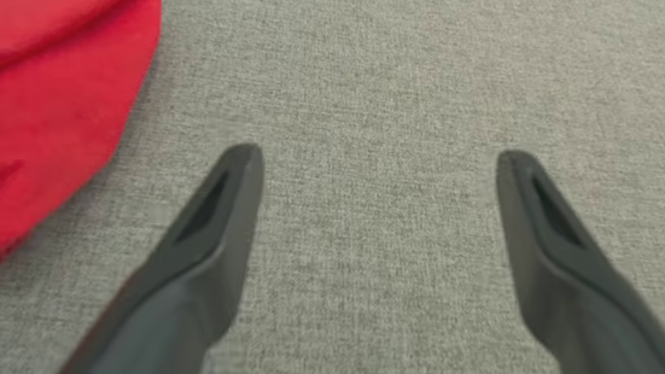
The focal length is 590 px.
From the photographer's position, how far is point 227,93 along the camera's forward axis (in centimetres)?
20.1

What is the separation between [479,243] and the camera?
0.601ft

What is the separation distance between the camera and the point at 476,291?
17.4 centimetres

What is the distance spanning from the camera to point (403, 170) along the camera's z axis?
0.194 meters

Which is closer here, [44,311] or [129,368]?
[129,368]

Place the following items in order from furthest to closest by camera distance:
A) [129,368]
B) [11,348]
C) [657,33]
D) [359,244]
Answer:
[657,33] > [359,244] > [11,348] > [129,368]

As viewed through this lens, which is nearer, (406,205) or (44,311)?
(44,311)

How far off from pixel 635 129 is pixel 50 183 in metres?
0.208

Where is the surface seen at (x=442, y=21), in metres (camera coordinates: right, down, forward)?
(0.047, -0.072, 0.249)

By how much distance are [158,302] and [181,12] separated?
6.74 inches

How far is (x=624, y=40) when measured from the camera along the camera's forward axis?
268 millimetres

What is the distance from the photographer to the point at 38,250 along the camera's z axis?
0.158m

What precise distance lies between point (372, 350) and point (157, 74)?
0.379ft

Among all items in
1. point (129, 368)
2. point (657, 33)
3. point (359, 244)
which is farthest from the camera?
point (657, 33)

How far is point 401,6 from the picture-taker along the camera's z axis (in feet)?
0.824

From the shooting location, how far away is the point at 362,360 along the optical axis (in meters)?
0.157

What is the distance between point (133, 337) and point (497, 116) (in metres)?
0.175

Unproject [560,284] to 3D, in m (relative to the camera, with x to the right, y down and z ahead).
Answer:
(0.032, 0.014, 0.082)

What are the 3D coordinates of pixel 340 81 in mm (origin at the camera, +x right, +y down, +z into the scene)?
(3, -39, 214)

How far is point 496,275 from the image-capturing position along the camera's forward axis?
178mm

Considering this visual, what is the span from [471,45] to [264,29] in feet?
0.285

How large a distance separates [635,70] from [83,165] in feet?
0.748
